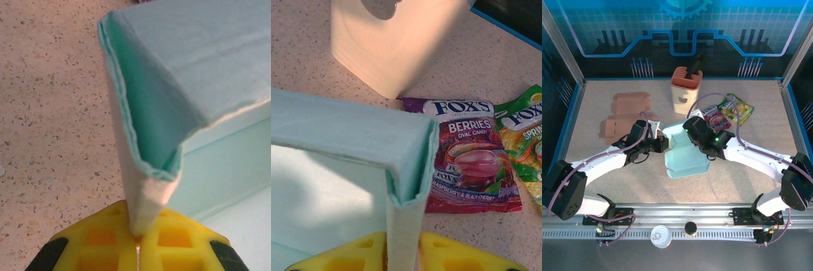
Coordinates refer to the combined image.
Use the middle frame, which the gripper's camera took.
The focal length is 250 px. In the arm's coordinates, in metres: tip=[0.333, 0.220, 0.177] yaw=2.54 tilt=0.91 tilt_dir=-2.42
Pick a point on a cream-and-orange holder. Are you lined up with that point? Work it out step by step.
Cream-and-orange holder: pixel (398, 44)
Spot straight below the gripper: (350, 254)
Offset right in the picture ≈ 0.020 m
Offset up in the picture ≈ 0.183 m
Picture right, in the arm's axes = (cos(yaw), sin(yaw)) = (cos(2.54), sin(2.54)) = (-0.824, 0.566)
Picture up, in the arm's axes = (-sin(yaw), cos(yaw)) = (-0.566, -0.824)
Move = offset right × picture right + offset up × picture up = 0.020 × (-0.824, 0.566) + 0.183 × (-0.566, -0.824) = (-0.120, -0.139) m
Goal = tip + move = (0.333, 0.220) + (-0.120, -0.139) = (0.213, 0.081) m
Length of the move = √((-0.120)² + (-0.139)²) = 0.184 m
Lined up (within 0.02 m)? 0.184 ≥ 0.02, so no
